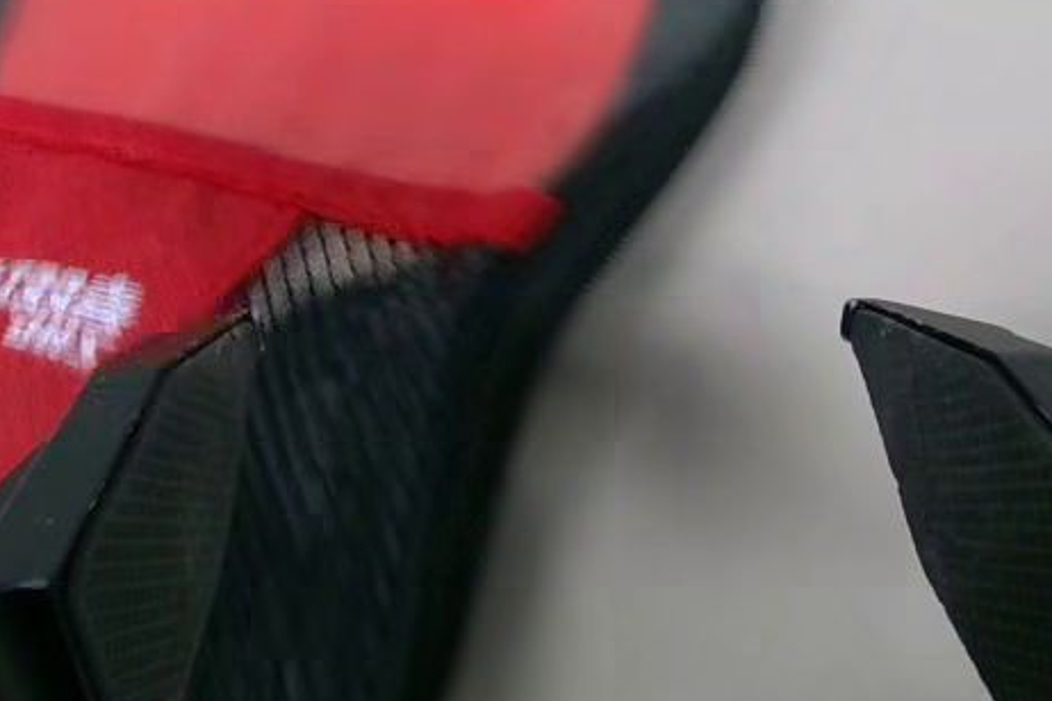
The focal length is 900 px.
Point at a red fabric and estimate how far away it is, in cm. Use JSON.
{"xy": [87, 235], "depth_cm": 17.0}
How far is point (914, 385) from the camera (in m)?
0.090
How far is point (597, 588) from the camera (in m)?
0.141
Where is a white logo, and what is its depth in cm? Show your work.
Position in the image: (71, 315)
Endpoints: (26, 350), (53, 265)
Size in pixels = √((53 - 26)² + (350 - 265)²) = 89 px
Real size ≈ 1.6 cm
Depth = focal length × real size / size in pixels = 900 × 1.6 / 89 = 16.2 cm
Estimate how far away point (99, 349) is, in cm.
15.8
